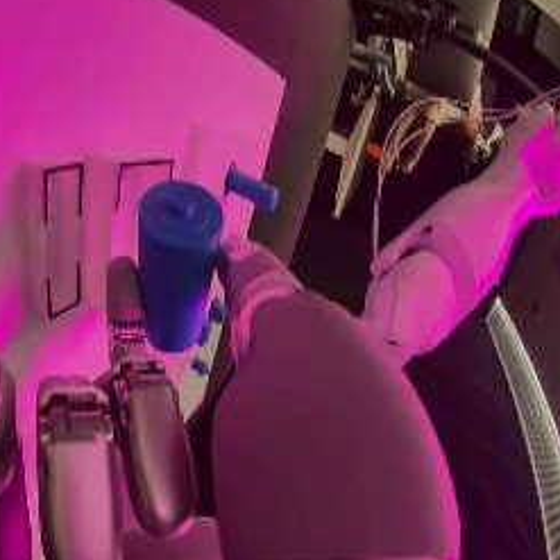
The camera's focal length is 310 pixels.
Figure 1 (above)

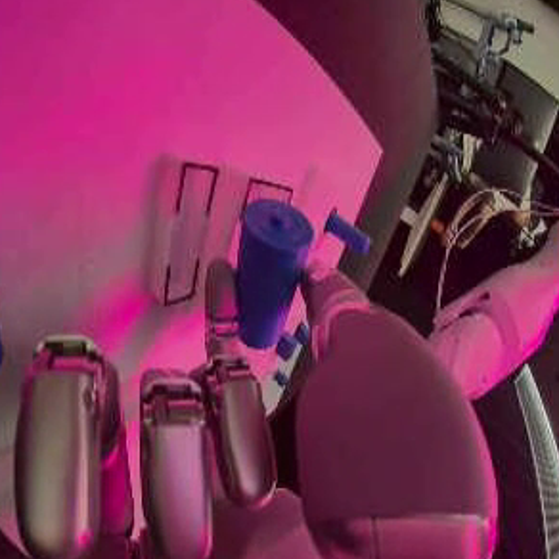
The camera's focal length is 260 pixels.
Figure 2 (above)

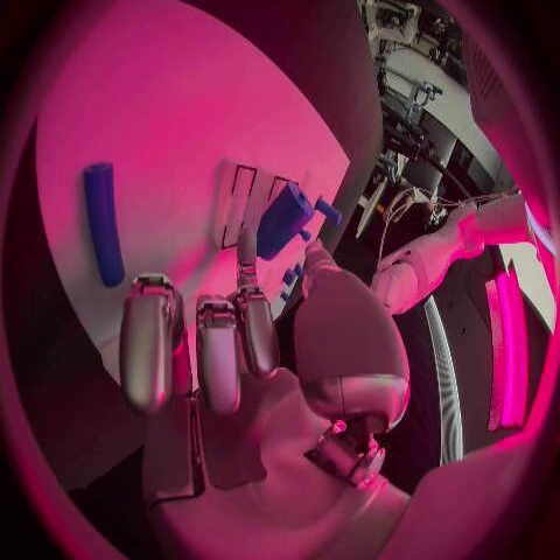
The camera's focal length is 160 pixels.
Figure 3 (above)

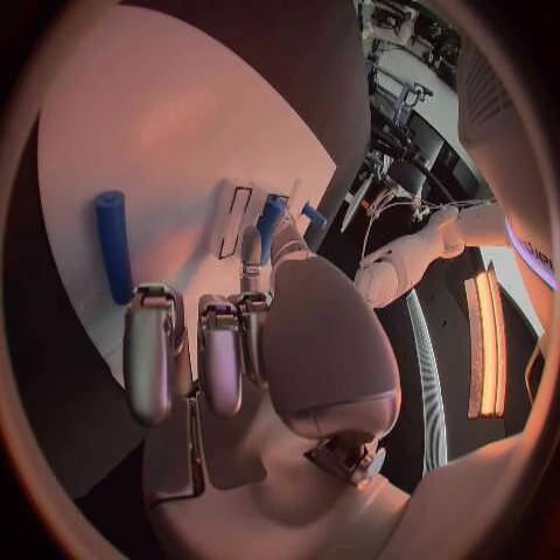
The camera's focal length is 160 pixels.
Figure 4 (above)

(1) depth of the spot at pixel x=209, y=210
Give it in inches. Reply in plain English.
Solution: Somewhere near 4.4 inches.
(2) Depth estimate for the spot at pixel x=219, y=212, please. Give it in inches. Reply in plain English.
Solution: The depth is 4.7 inches.
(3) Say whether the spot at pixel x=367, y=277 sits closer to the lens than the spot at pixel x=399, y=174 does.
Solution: yes
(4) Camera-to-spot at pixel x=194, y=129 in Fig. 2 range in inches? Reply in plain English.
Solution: Roughly 4.2 inches.
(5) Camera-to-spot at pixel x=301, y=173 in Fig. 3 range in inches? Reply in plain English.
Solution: Around 6.8 inches.
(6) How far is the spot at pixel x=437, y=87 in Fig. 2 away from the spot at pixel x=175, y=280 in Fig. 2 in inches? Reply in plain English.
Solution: Best guess: 22.2 inches.
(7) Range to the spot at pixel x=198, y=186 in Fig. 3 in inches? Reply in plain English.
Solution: It's 3.6 inches away.
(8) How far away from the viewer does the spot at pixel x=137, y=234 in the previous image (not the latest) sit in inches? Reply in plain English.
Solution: Looks like 2.8 inches.
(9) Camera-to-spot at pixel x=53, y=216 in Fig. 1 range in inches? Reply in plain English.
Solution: 3.8 inches.
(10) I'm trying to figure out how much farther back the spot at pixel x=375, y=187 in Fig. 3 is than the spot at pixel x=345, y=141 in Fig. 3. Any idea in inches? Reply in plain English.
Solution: Roughly 42.6 inches farther from the camera.
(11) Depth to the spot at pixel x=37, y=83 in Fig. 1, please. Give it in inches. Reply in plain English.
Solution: I'd estimate 3.2 inches.
